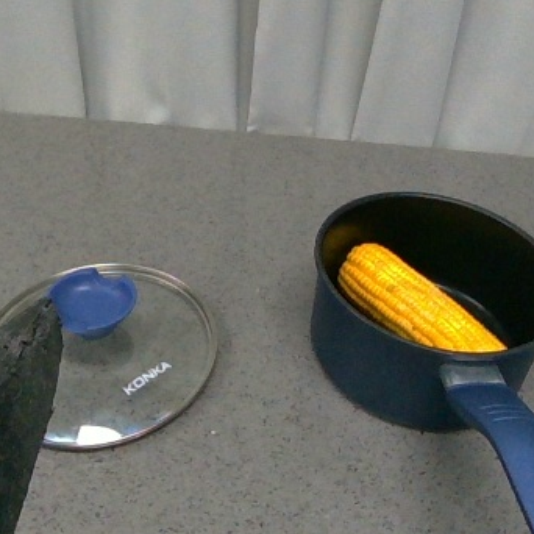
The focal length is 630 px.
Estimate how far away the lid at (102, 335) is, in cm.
43.4
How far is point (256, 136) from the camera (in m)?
0.740
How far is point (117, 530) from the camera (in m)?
0.345
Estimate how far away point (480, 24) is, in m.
0.666
